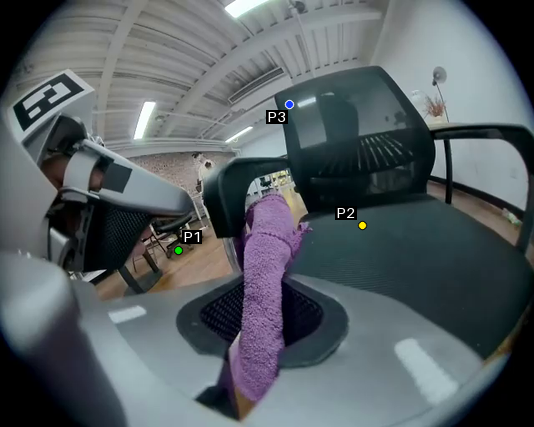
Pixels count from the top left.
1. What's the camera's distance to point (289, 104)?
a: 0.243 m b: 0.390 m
b
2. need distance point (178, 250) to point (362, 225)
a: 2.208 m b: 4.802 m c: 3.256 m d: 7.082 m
a
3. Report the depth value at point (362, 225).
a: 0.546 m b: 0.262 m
b
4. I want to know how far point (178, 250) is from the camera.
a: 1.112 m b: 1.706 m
b
